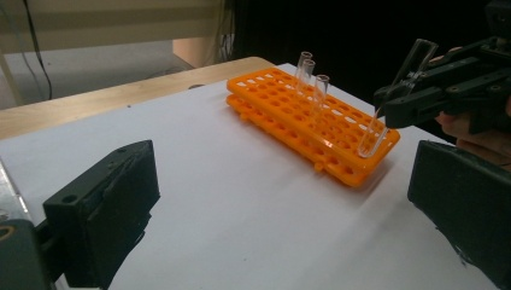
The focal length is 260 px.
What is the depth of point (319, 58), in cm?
126.9
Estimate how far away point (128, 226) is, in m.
0.074
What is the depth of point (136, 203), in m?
0.078
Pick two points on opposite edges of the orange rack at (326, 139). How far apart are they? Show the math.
Actual size ≈ 23.7 cm
Edge pixels: (228, 83), (379, 161)
Size in the image = √((379 − 228)² + (161 − 83)²) = 170 px
